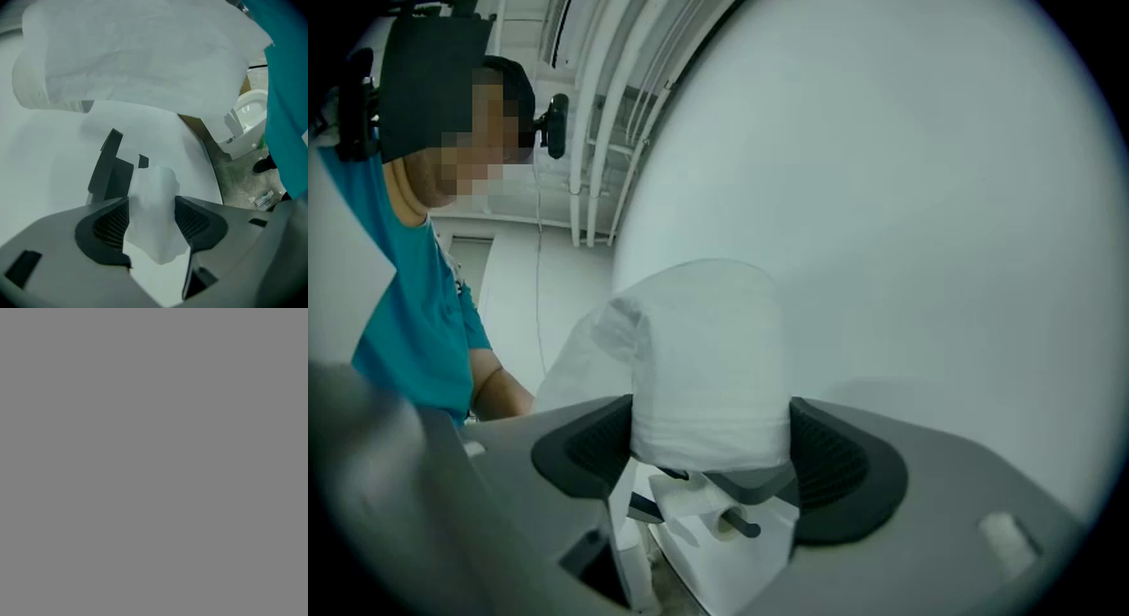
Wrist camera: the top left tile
how far is the point at 233,168 from the point at 83,130 in real life
[inches] Digits only. -> 48.9
Distance of the point at 130,143 relative to the point at 77,147 in inches? Digits only. -> 5.9
Is the point at 126,114 in front of the point at 83,130, as seen from the camera? (Y/N) -> N
So how far away from us is the point at 130,143 in this picture in inches? Digits only. -> 11.2
Could you work out the distance between the point at 126,114 and the point at 97,142 in inches? Digits only. -> 7.6
In this image, is the point at 233,168 over 70 in away from the camera? (Y/N) -> N
How far off is the point at 160,160 from whoever took this picture in inches? Digits only. -> 13.7
